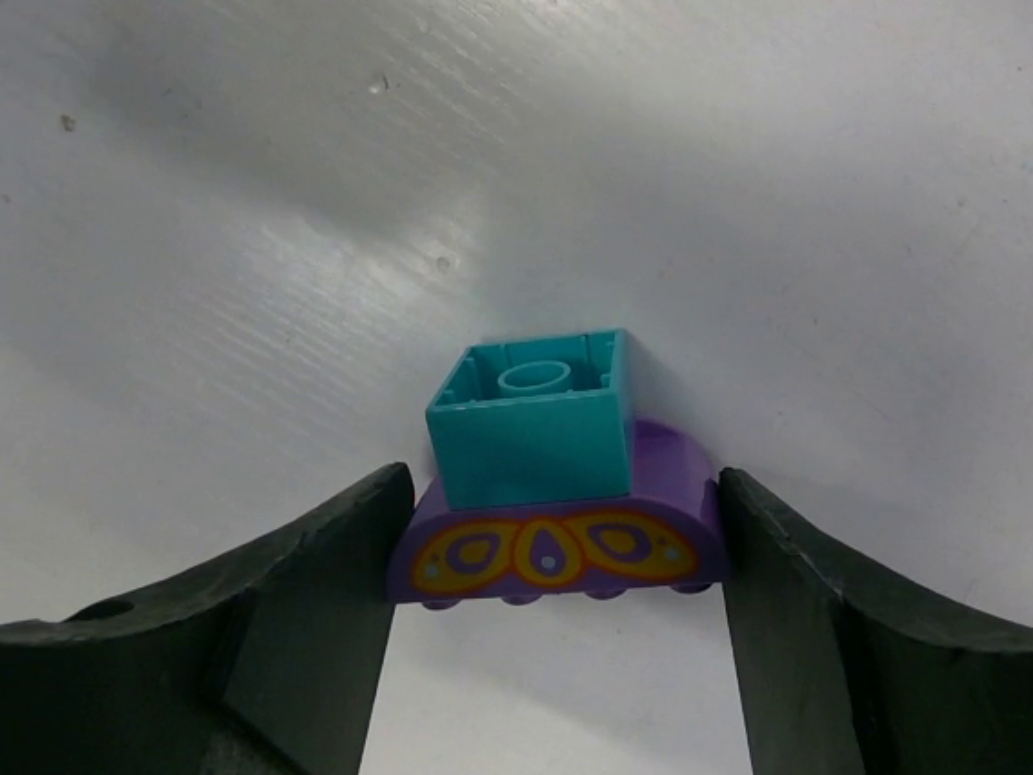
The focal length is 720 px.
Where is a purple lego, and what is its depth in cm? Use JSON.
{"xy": [655, 535], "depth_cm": 11.6}
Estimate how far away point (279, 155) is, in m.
0.132
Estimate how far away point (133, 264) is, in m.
0.143
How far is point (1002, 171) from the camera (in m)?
0.122
